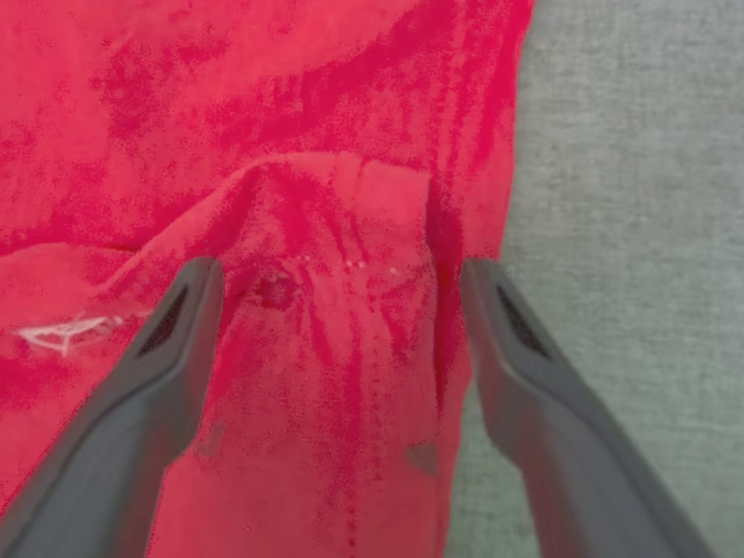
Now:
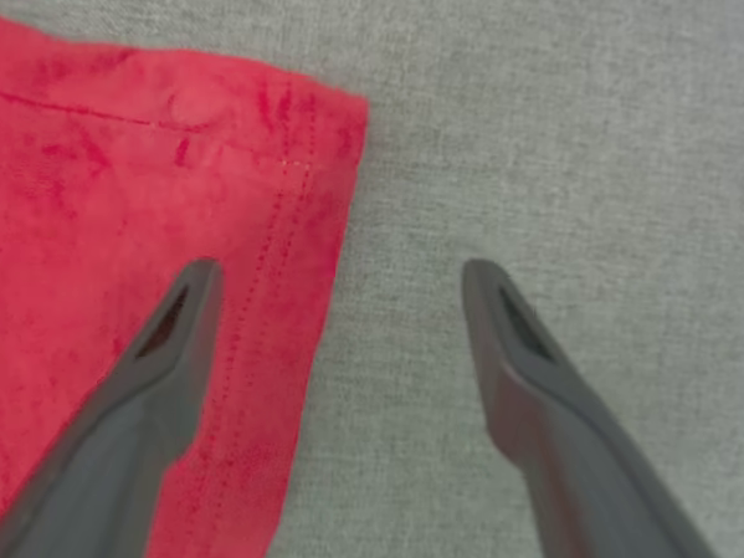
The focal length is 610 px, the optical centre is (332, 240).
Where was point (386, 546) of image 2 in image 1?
out of view
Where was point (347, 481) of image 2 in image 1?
[719, 457]
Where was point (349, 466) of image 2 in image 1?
[720, 439]
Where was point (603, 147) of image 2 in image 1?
out of view
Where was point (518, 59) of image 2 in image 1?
out of view
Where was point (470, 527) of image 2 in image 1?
out of view
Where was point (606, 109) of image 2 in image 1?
out of view
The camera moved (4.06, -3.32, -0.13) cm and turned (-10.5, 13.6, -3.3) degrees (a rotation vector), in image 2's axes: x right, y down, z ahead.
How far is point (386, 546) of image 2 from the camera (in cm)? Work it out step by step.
In image 1: out of view, so can't triangulate
Estimated depth ≈ 14.3 cm
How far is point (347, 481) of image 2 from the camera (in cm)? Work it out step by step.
In image 1: (719, 457)
Lens distortion: small
Without the rotation = (719, 457) rotated by (10.5, -13.6, 3.3) degrees = (520, 336)
Disparity in x = 520 - 347 = 173 px
Pixels from centre = 520 - 332 = 188 px
Depth = (focal length × move right - pixels from centre × move ahead) / disparity = (610 × 4.06 - 188 × (-0.13)) / 173 = (2476.6 - (-24.44)) / 173 = 2501.04 / 173 = 14.5 cm
